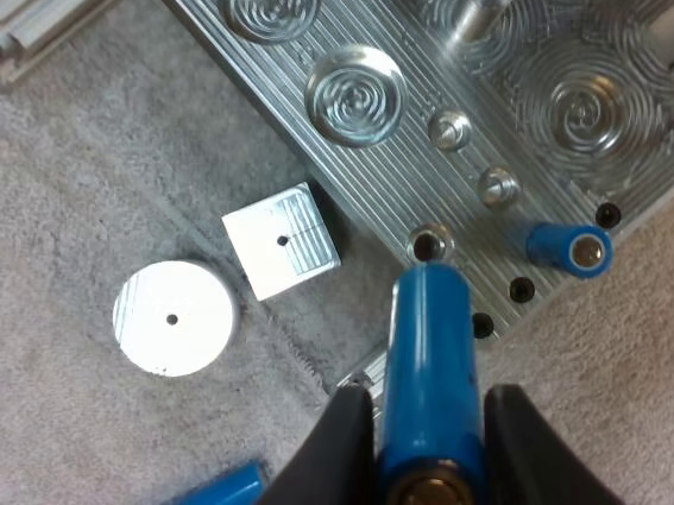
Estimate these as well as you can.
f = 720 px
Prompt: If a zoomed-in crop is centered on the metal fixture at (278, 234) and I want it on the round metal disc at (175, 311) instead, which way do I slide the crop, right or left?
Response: left

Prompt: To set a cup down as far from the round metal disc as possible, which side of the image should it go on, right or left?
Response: right

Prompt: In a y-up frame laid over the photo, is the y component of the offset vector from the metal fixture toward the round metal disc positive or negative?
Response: negative

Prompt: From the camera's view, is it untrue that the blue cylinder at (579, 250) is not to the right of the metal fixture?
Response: yes

